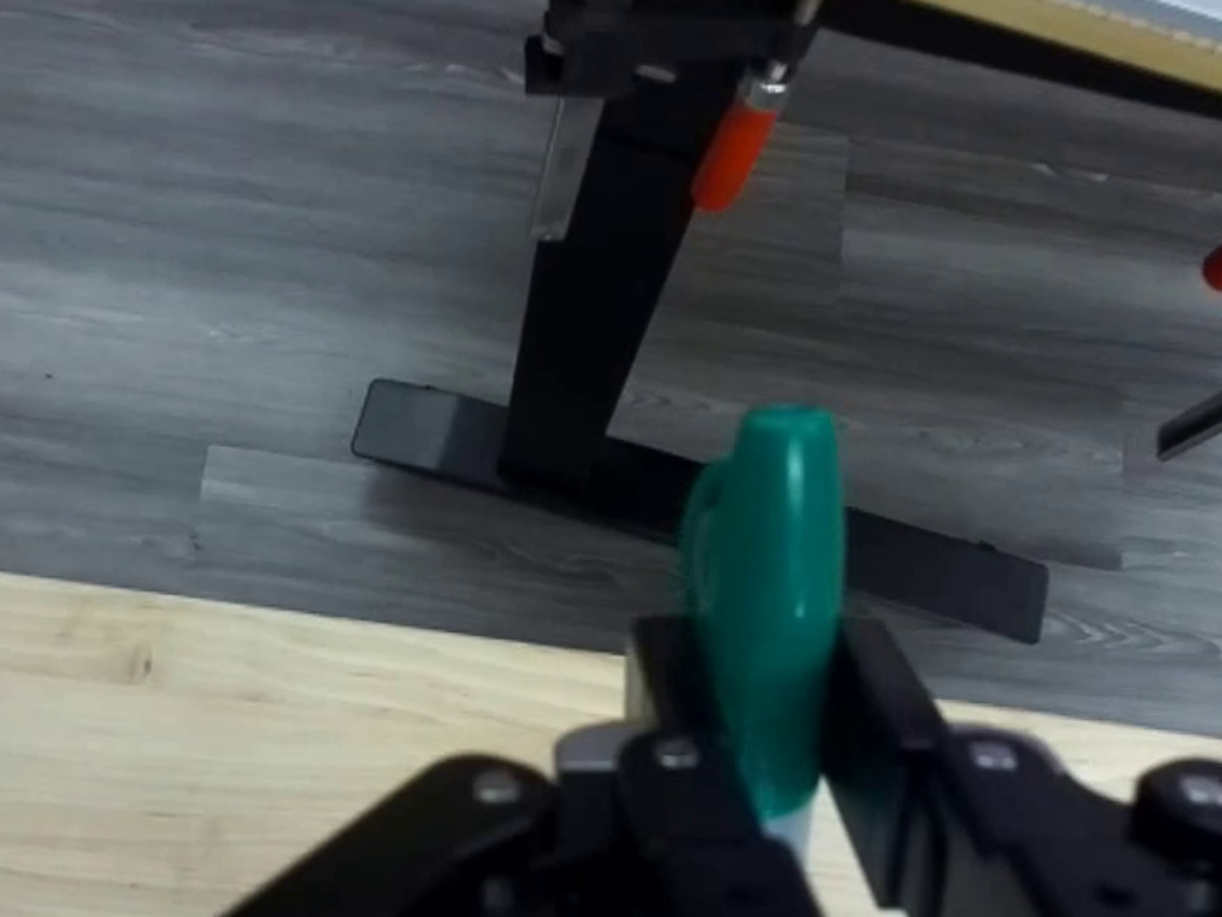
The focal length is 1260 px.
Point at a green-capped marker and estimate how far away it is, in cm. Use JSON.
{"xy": [760, 526], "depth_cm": 15.5}
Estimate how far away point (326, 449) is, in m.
1.252
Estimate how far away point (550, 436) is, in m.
1.053
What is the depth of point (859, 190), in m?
1.387
